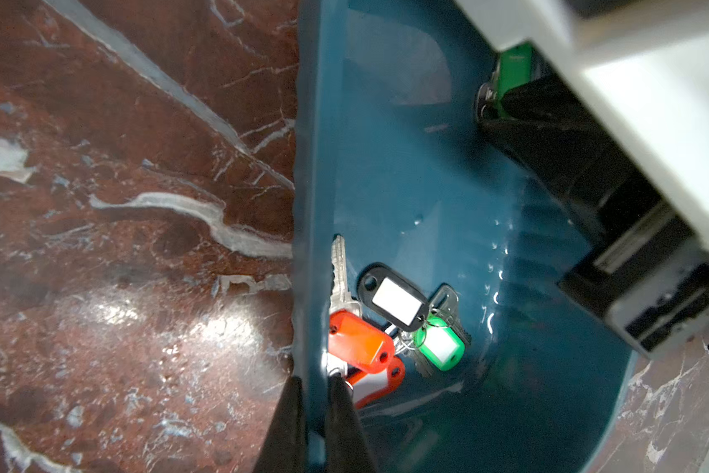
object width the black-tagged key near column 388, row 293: 0.022 meters.
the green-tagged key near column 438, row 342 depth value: 0.165 meters.
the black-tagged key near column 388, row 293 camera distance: 0.147 meters.
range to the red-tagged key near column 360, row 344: 0.140 meters.
